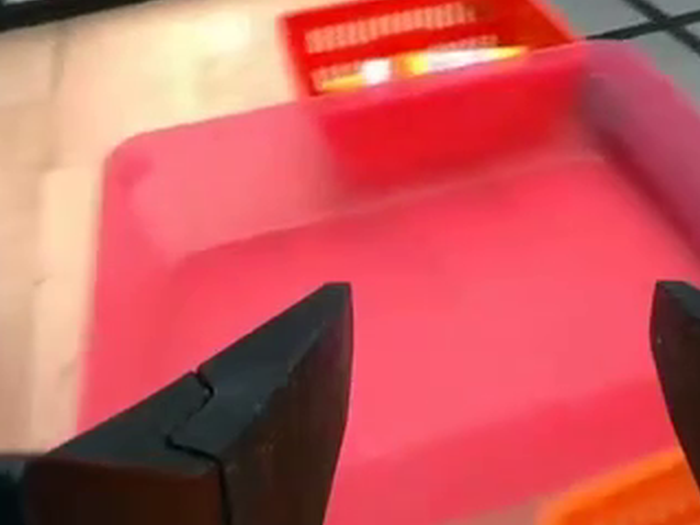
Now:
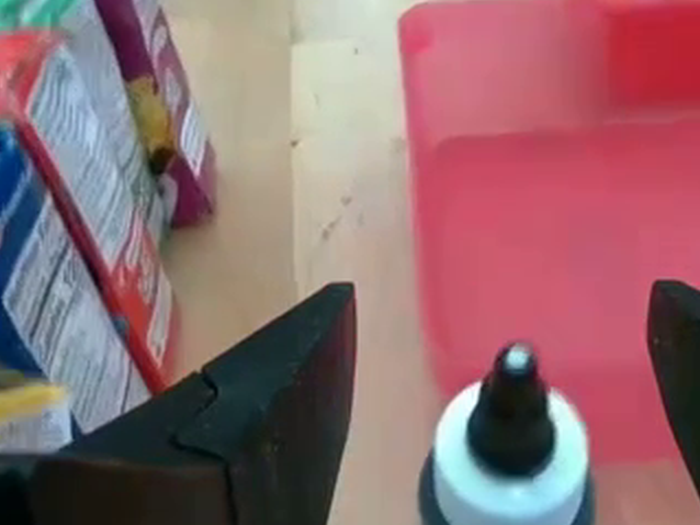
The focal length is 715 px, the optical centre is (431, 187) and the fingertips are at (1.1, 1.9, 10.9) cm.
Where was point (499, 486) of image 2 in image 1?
out of view
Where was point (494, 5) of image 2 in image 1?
[212, 123]
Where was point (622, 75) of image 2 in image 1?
[350, 167]
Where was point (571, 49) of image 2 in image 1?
[301, 148]
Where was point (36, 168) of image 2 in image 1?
out of view
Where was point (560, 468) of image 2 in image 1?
out of view
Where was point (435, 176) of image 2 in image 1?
[167, 298]
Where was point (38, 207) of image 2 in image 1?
out of view
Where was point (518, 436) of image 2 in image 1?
out of view
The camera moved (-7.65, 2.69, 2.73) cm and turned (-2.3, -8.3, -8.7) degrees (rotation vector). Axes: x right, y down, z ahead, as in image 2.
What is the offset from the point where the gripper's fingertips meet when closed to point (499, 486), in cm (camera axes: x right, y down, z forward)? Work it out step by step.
Match in image 1: out of view, so can't triangulate
Depth ≈ 11.7 cm
Right of the camera = (x - centre x) * depth / focal length = (499 - 431) * 11.7 / 715 = 1.1 cm
Down from the camera = (y - centre y) * depth / focal length = (486 - 187) * 11.7 / 715 = 4.9 cm
Offset = (right, down, depth) - fingertips = (1.1, 4.9, 11.7) - (1.1, 1.9, 10.9) = (0.0, 3.0, 0.8) cm
If I closed now, would that point be between the fingertips? no
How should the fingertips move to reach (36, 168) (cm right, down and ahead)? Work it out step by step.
Match in image 1: out of view, so can't triangulate
Depth ≈ 16.9 cm
Right of the camera = (x - centre x) * depth / focal length = (36 - 431) * 16.9 / 715 = -9.3 cm
Down from the camera = (y - centre y) * depth / focal length = (168 - 187) * 16.9 / 715 = -0.4 cm
Offset = (right, down, depth) - fingertips = (-9.3, -0.4, 16.9) - (1.1, 1.9, 10.9) = (-10.4, -2.3, 6.0) cm
If I closed now, would that point be between the fingertips? no
